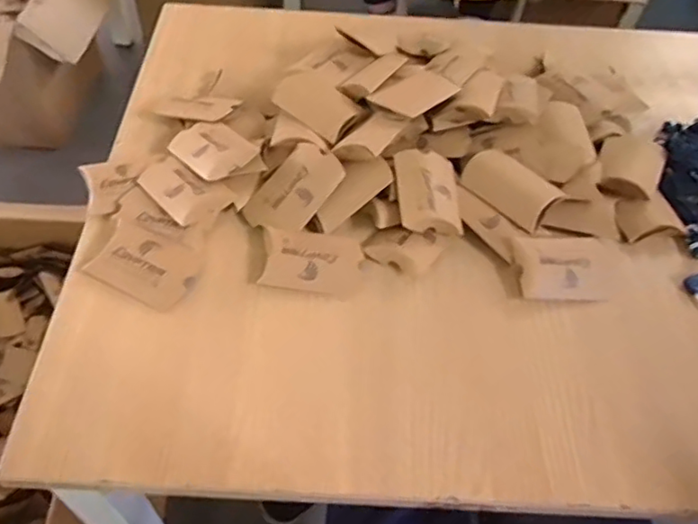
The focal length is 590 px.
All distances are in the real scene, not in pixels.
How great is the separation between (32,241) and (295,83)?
74.2cm

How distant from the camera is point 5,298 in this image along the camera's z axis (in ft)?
3.33

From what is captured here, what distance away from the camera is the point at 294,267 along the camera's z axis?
1.615ft

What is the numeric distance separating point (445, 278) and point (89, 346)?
11.57 inches

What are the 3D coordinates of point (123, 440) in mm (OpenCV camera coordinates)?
(-154, 122, 393)

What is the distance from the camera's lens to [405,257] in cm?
51.1

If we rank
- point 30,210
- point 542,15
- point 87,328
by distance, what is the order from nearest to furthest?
point 87,328 → point 30,210 → point 542,15

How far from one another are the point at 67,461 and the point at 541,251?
40.1cm

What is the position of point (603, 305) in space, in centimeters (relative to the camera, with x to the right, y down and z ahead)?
(21.2, 3.7, 50.8)

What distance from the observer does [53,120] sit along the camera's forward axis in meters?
1.51

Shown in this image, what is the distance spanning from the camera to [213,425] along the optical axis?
41.0 centimetres

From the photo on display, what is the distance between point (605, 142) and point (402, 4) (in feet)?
3.55

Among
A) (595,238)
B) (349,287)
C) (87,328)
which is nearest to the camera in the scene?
(87,328)

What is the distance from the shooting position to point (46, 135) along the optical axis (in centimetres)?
154.3

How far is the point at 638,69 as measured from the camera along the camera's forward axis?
704mm

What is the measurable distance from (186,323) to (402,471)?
0.20 metres

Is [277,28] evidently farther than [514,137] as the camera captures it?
Yes

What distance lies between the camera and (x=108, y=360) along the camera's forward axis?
431 millimetres

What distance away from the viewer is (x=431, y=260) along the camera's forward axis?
1.696 feet

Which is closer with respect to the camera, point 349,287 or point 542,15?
point 349,287

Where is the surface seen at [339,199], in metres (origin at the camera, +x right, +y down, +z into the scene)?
(-0.009, -0.056, 0.532)

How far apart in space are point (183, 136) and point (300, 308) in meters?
0.21

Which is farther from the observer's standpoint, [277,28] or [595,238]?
[277,28]
